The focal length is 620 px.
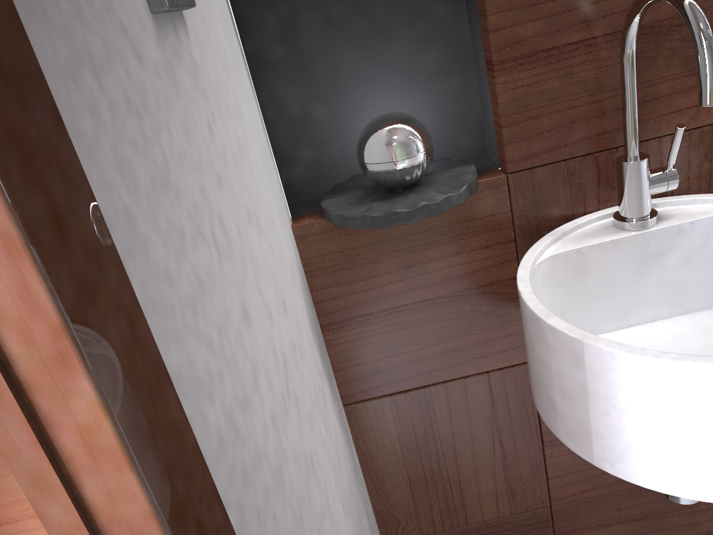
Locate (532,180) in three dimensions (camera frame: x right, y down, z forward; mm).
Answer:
(249, -123, 882)

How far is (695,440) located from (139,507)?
1.81ft

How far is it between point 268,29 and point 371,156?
26 cm

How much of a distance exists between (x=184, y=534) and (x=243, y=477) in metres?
0.11

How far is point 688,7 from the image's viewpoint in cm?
62

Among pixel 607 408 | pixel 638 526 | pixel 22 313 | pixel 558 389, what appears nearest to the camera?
pixel 22 313

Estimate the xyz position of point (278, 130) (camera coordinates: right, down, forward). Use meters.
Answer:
(-0.12, -0.21, 0.94)

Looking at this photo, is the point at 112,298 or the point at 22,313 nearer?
the point at 22,313

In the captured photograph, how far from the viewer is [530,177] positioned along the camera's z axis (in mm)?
880

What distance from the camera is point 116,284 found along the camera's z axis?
233 mm

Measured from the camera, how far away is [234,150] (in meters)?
0.57

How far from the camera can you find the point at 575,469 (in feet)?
3.60

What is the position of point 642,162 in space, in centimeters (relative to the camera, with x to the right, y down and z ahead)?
(37, -14, 81)

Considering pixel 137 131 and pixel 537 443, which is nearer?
pixel 137 131

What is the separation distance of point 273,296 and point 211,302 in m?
0.22

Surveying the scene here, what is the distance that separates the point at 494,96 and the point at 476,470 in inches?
24.8

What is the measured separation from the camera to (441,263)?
0.92m

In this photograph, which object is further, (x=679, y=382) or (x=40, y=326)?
(x=679, y=382)

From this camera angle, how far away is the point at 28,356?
0.19 meters

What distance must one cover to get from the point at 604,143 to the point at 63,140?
2.63 feet

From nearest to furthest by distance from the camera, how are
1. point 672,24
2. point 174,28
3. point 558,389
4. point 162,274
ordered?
point 162,274, point 174,28, point 558,389, point 672,24

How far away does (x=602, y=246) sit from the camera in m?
0.84

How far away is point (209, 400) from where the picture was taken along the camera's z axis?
1.04 ft
